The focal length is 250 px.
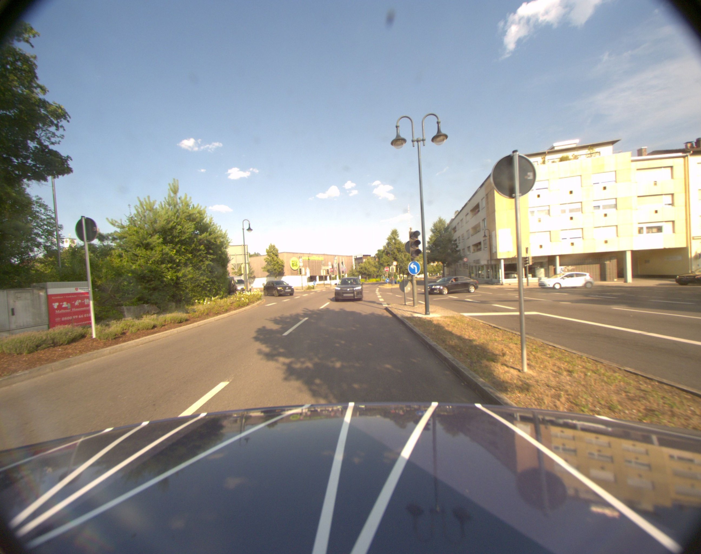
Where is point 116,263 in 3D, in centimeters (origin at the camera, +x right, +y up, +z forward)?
(-1059, 71, 1106)

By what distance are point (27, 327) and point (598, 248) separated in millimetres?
39836

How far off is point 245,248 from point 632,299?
25820 millimetres

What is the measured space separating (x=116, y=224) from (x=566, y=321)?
61.8 feet

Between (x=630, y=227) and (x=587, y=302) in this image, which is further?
(x=630, y=227)

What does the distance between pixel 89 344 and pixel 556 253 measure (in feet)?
116

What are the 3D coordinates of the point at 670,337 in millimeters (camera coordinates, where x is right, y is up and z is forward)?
(7533, -1369, 5819)

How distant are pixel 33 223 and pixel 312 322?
38.8 ft

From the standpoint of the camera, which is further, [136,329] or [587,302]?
[587,302]

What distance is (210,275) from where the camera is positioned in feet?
57.3

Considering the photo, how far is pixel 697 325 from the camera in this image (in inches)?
275

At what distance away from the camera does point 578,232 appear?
1029 inches

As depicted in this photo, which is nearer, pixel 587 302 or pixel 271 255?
pixel 587 302

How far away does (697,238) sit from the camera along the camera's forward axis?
974 inches

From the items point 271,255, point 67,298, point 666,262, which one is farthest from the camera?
point 271,255

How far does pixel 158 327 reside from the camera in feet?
24.5

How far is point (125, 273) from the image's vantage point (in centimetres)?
1037

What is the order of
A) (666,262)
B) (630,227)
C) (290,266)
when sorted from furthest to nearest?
(290,266), (666,262), (630,227)

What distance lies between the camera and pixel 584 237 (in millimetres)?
26023

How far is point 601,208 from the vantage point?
2558 cm

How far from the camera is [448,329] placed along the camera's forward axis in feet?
23.1

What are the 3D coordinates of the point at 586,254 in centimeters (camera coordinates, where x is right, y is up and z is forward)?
(2635, 283, 2761)

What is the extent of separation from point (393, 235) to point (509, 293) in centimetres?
3511
